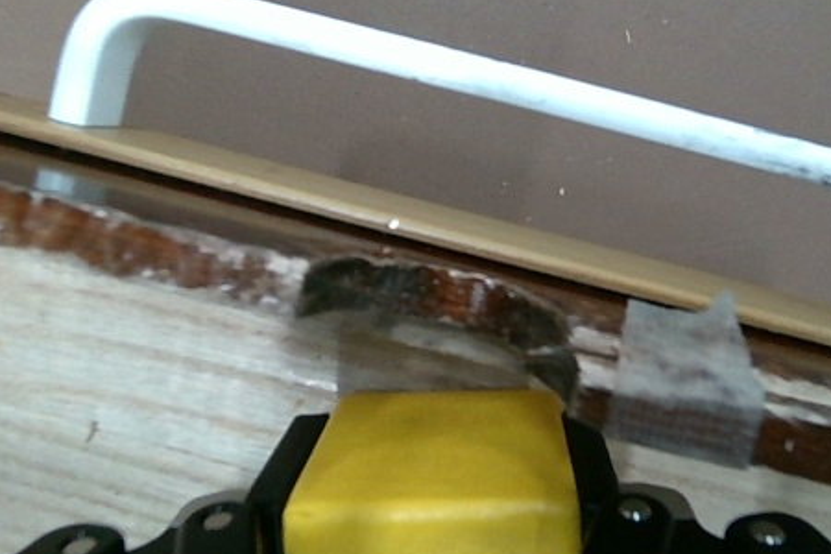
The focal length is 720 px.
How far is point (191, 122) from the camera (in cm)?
27.9
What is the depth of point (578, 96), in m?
0.123
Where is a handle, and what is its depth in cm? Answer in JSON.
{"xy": [111, 26], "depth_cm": 12.6}
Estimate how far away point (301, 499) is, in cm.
11.2
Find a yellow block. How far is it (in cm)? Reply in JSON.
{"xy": [433, 514], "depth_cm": 11.0}
